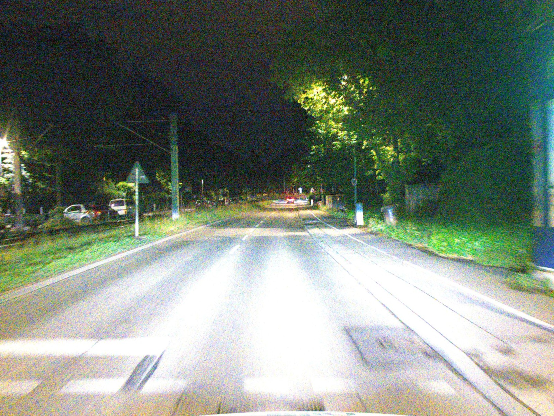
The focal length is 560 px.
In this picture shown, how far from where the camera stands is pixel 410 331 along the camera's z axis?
21.7ft

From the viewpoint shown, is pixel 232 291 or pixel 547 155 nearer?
pixel 547 155

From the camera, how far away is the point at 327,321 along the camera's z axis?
7.18 meters

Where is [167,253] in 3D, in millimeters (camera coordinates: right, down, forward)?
(-3186, 1254, 16224)

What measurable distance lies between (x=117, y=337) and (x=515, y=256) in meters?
8.94

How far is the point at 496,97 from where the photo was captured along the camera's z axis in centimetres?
2381

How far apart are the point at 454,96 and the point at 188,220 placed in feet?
52.7

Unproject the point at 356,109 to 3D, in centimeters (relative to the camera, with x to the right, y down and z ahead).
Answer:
(359, -422, 2515)

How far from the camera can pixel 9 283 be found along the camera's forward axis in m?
9.70

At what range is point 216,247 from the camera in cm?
1824

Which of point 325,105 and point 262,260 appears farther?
point 325,105

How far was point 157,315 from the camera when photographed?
24.6 feet

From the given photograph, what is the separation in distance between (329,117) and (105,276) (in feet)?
61.9

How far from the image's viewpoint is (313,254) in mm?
15963

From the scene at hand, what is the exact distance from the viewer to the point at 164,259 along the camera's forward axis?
1468 centimetres

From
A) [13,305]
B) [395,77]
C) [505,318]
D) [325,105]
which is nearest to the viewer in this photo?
[505,318]

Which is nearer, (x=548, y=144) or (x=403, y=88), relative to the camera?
(x=548, y=144)

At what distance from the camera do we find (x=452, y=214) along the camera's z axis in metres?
13.5

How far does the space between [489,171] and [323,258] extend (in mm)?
4801

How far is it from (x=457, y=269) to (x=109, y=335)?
7.09 meters

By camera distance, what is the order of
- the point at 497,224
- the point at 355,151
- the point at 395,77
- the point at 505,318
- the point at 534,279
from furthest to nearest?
the point at 355,151 → the point at 395,77 → the point at 497,224 → the point at 534,279 → the point at 505,318

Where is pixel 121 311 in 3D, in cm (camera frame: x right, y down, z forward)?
(-214, 136, 776)

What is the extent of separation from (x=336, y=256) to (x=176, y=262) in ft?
14.2
